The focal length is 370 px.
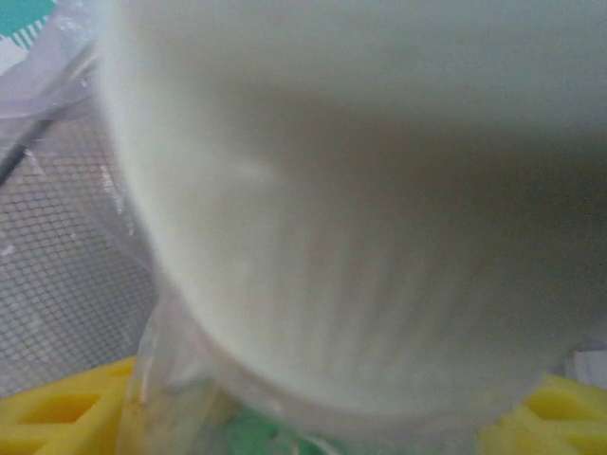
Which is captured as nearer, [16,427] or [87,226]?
[16,427]

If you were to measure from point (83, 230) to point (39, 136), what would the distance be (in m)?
0.040

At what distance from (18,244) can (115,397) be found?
101 mm

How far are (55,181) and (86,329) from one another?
0.070 metres

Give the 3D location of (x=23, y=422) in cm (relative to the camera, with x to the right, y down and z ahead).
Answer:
(-4.6, 3.3, 6.2)

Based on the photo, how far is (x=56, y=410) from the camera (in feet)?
0.232

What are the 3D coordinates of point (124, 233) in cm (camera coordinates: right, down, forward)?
(-7.5, 0.2, 15.9)

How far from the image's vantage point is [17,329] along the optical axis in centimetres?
14.4

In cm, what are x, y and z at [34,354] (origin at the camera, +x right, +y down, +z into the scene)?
(-10.8, 5.1, 15.0)

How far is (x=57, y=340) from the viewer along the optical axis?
0.512 ft

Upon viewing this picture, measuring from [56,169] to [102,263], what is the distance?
46 millimetres

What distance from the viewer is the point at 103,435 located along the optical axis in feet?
0.205

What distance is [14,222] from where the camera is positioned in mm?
134

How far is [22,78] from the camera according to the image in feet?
0.385

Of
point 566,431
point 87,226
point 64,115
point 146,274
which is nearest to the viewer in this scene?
point 566,431

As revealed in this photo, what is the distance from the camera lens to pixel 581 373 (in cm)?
17.7

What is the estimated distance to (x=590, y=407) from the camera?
6.4cm

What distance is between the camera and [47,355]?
0.154 meters

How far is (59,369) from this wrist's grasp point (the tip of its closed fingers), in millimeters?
126

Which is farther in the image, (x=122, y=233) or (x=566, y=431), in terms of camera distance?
(x=122, y=233)

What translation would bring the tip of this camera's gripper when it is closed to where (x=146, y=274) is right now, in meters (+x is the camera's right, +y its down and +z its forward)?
(-0.074, -0.013, 0.084)

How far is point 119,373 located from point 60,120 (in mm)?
91

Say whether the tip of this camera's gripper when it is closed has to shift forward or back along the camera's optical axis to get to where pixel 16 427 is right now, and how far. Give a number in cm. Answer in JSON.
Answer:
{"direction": "back", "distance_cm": 3.3}

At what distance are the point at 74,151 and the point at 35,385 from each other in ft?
0.323

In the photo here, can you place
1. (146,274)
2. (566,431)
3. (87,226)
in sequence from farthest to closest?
(146,274) → (87,226) → (566,431)

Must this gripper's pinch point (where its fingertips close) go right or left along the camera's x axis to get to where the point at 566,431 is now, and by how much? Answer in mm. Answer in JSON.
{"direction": "right", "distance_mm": 40}
